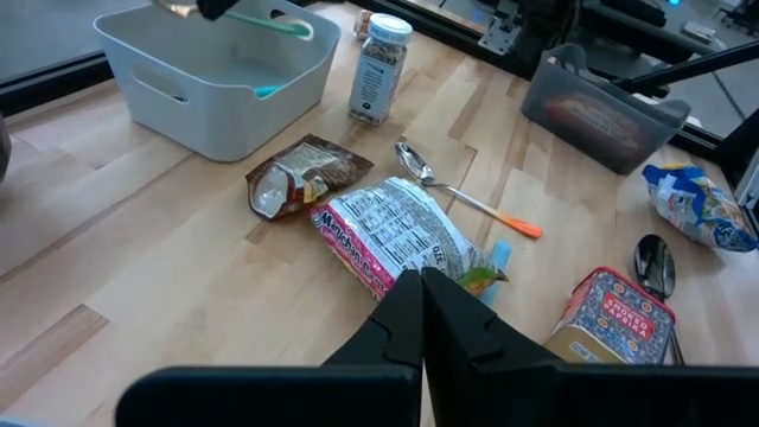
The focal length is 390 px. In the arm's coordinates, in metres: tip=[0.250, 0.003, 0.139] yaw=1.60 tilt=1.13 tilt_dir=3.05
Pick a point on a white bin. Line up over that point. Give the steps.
White bin: at (202, 102)
Going straight down, the gripper lands: below the picture
Error right in the picture ~ -0.130 m
Error up in the picture ~ 0.204 m
Picture right, in the arm's axes = (cos(yaw), sin(yaw)) = (cos(1.60), sin(1.60)) = (-0.029, 1.000)
Picture up, in the arm's axes = (-sin(yaw), cos(yaw)) = (-1.000, -0.029)
Move = error right * picture right + error up * picture up = -0.130 * (-0.029, 1.000) + 0.204 * (-1.000, -0.029) = (-0.200, -0.136) m
Goal = tip + move = (0.250, 0.003) + (-0.200, -0.136) = (0.050, -0.133) m
Length of the move = sqrt((-0.200)**2 + (-0.136)**2) = 0.242 m
Lined up already (within 0.02 m)? 0.242 >= 0.02, so no
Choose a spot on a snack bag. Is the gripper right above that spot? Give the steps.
Snack bag: at (691, 202)
Going straight down, the gripper lands: below the picture
Error right in the picture ~ 0.349 m
Error up in the picture ~ 0.226 m
Picture right, in the arm's axes = (cos(yaw), sin(yaw)) = (cos(1.60), sin(1.60)) = (-0.029, 1.000)
Picture up, in the arm's axes = (-sin(yaw), cos(yaw)) = (-1.000, -0.029)
Move = error right * picture right + error up * picture up = 0.349 * (-0.029, 1.000) + 0.226 * (-1.000, -0.029) = (-0.236, 0.342) m
Goal = tip + move = (0.250, 0.003) + (-0.236, 0.342) = (0.014, 0.345) m
Length of the move = sqrt((-0.236)**2 + 0.342**2) = 0.416 m
Lined up (within 0.02 m)? 0.416 >= 0.02, so no
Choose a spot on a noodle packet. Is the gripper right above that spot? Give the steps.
Noodle packet: at (314, 167)
Going straight down, the gripper lands: below the picture
Error right in the picture ~ -0.038 m
Error up in the picture ~ 0.211 m
Picture right, in the arm's axes = (cos(yaw), sin(yaw)) = (cos(1.60), sin(1.60)) = (-0.029, 1.000)
Picture up, in the arm's axes = (-sin(yaw), cos(yaw)) = (-1.000, -0.029)
Move = error right * picture right + error up * picture up = -0.038 * (-0.029, 1.000) + 0.211 * (-1.000, -0.029) = (-0.210, -0.044) m
Goal = tip + move = (0.250, 0.003) + (-0.210, -0.044) = (0.040, -0.041) m
Length of the move = sqrt((-0.210)**2 + (-0.044)**2) = 0.215 m
Lined up (within 0.02 m)? 0.215 >= 0.02, so no
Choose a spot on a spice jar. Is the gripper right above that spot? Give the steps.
Spice jar: at (383, 49)
Going straight down, the gripper lands: below the picture
Error right in the picture ~ 0.006 m
Error up in the picture ~ 0.325 m
Picture right, in the arm's axes = (cos(yaw), sin(yaw)) = (cos(1.60), sin(1.60)) = (-0.029, 1.000)
Picture up, in the arm's axes = (-sin(yaw), cos(yaw)) = (-1.000, -0.029)
Move = error right * picture right + error up * picture up = 0.006 * (-0.029, 1.000) + 0.325 * (-1.000, -0.029) = (-0.325, -0.003) m
Goal = tip + move = (0.250, 0.003) + (-0.325, -0.003) = (-0.075, 0.000) m
Length of the move = sqrt((-0.325)**2 + (-0.003)**2) = 0.325 m
Lined up (within 0.02 m)? 0.325 >= 0.02, so no
